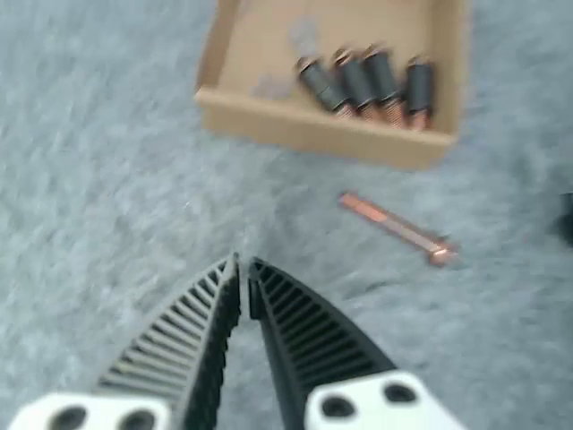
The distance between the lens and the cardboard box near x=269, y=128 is 229 mm.
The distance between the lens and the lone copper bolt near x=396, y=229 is 228 mm.
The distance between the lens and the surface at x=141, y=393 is 79 mm.
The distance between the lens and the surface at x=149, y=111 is 248 mm.
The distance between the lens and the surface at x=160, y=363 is 86 mm.
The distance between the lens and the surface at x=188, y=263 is 223 mm.
